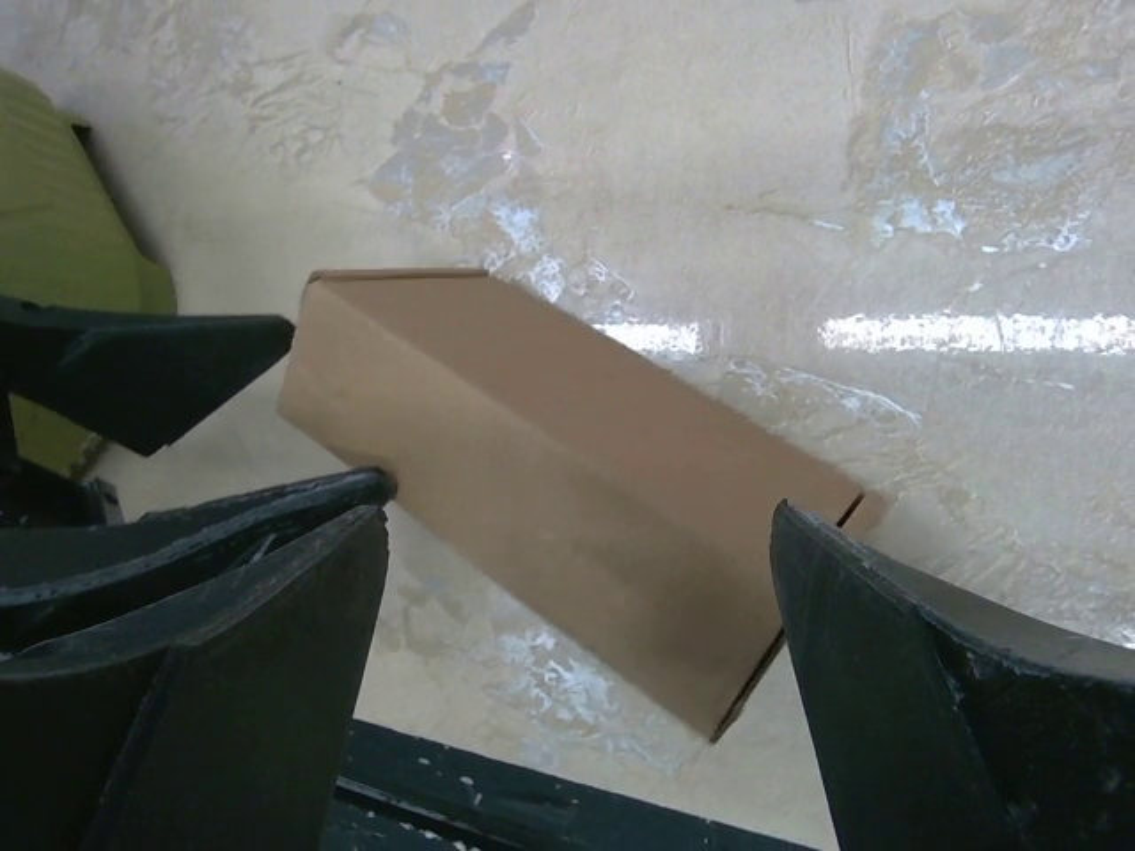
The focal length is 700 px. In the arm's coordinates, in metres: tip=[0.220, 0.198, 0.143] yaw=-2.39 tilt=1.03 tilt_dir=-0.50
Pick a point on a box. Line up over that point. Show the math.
Box: pixel (605, 491)
Where the gripper would land: (634, 515)
Gap right in the image ≈ -0.008 m
Gap up in the image ≈ 0.006 m
Image right, in the arm's axes = (cos(yaw), sin(yaw)) = (cos(-2.39), sin(-2.39)) = (-0.731, -0.683)
Image up, in the arm's axes = (-sin(yaw), cos(yaw)) = (0.683, -0.731)
Move = gap right × image right + gap up × image up = -0.008 × (-0.731, -0.683) + 0.006 × (0.683, -0.731) = (0.010, 0.001) m
Goal = tip + move = (0.220, 0.198) + (0.010, 0.001) = (0.230, 0.199) m
Length of the move = √(0.010² + 0.001²) = 0.010 m
Lined up to begin with (within 0.02 m)? 0.010 < 0.02, so yes
